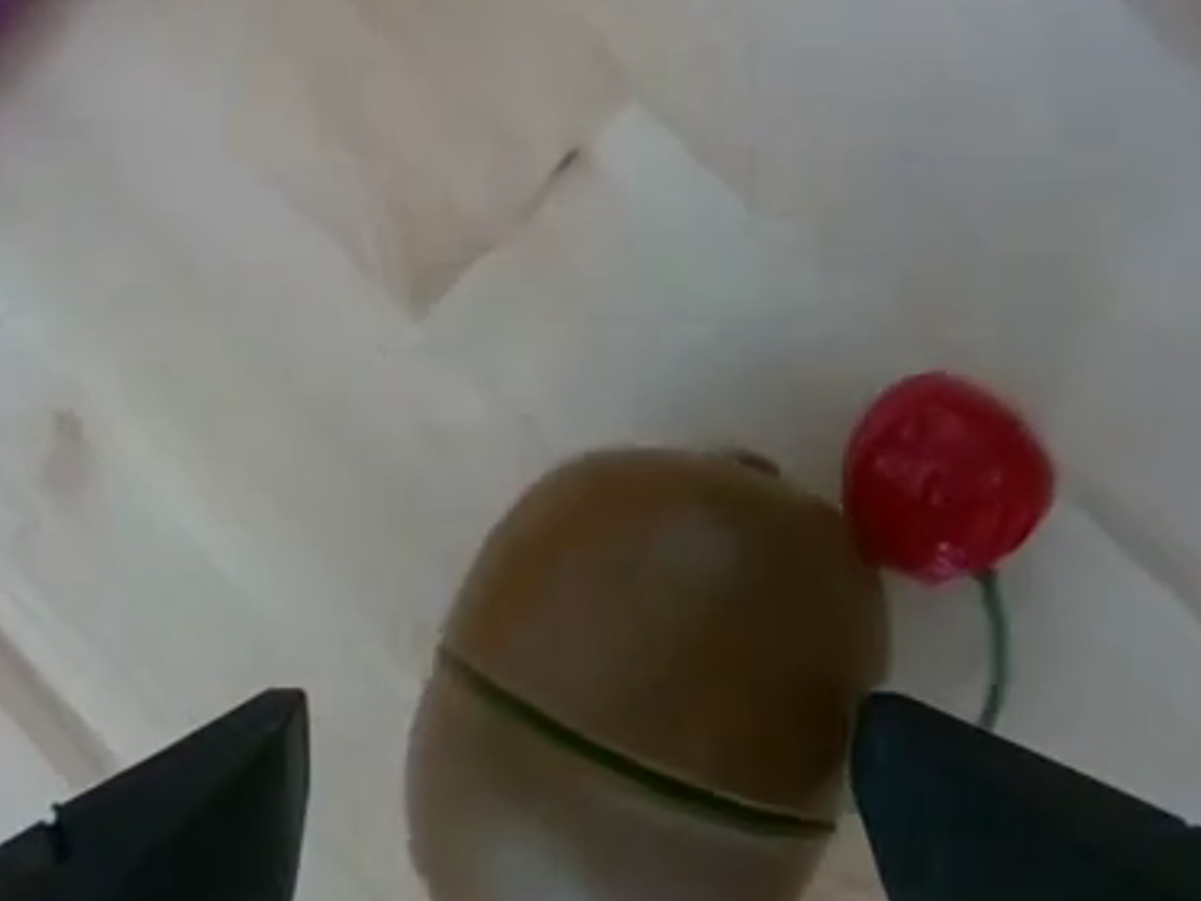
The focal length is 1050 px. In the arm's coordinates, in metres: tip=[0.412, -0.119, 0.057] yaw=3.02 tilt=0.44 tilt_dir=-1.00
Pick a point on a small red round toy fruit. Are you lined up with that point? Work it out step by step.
Small red round toy fruit: pixel (950, 473)
Spot straight below the gripper: (590, 732)
Offset right in the image: about 0.039 m
Offset up in the image: about 0.028 m
Image right, in the arm's axes = (cos(yaw), sin(yaw)) = (cos(3.02), sin(3.02)) = (-0.993, 0.121)
Image up, in the arm's axes = (-sin(yaw), cos(yaw)) = (-0.121, -0.993)
Move = offset right * image right + offset up * image up = 0.039 * (-0.993, 0.121) + 0.028 * (-0.121, -0.993) = (-0.042, -0.023) m
Target = tip + move = (0.412, -0.119) + (-0.042, -0.023) = (0.370, -0.142) m
Distance to move = sqrt((-0.042)^2 + (-0.023)^2) = 0.048 m
Lined up (within 0.02 m)? 0.048 >= 0.02, so no
